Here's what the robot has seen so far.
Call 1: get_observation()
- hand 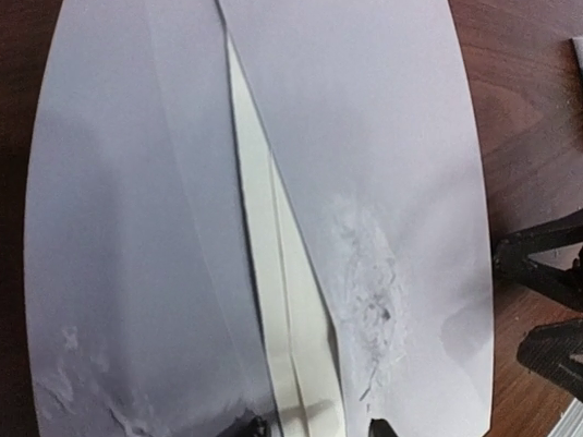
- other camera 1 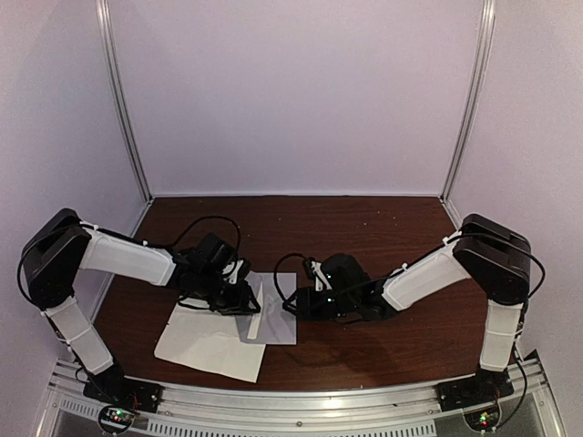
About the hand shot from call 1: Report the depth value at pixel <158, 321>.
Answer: Pixel <158, 321> sits 7.9 cm from the camera.
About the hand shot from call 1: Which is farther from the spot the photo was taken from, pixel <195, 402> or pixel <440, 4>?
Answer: Looking at pixel <195, 402> and pixel <440, 4>, the one further back is pixel <440, 4>.
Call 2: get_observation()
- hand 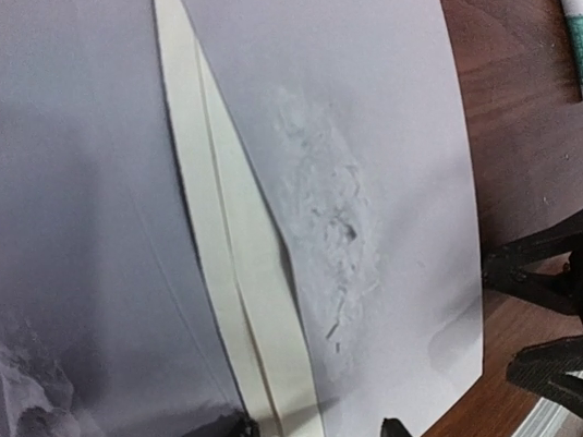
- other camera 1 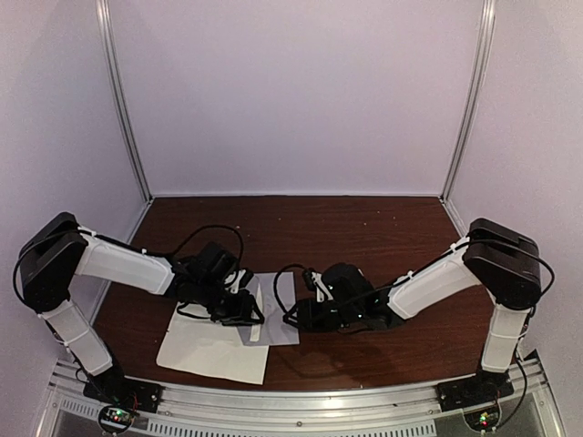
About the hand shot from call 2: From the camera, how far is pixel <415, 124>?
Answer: The distance between the camera and pixel <415, 124> comes out to 10.8 cm.
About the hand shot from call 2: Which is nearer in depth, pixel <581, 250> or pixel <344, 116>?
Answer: Depth-wise, of pixel <581, 250> and pixel <344, 116>, the nearer is pixel <344, 116>.
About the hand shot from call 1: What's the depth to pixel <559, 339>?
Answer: From where the picture was taken, pixel <559, 339> is about 9.1 cm away.
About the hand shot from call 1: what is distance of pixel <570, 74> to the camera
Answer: Pixel <570, 74> sits 18.5 cm from the camera.
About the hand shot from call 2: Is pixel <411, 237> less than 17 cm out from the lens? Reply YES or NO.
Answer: YES.
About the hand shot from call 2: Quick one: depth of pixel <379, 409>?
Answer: Pixel <379, 409> has a depth from the camera of 11.4 cm.
